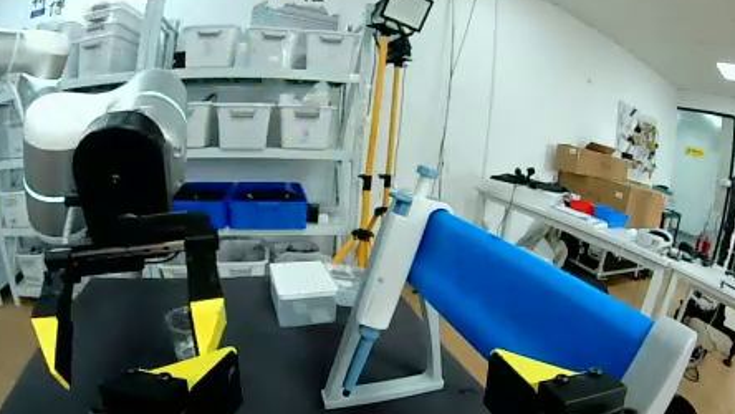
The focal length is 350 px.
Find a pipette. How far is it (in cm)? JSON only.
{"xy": [369, 295], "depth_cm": 29.3}
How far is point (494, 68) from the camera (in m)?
2.548
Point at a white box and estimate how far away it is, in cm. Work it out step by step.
Location: (310, 292)
Opposite edges: (271, 295), (336, 290)
Span in the image = sqrt((336 - 271)^2 + (295 - 290)^2) = 65 px
Actual span: about 10.8 cm
Distance = focal length * actual span / span in the image = 350 * 10.8 / 65 = 58.2 cm
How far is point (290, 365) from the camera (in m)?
0.475
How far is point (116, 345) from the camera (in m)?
0.433
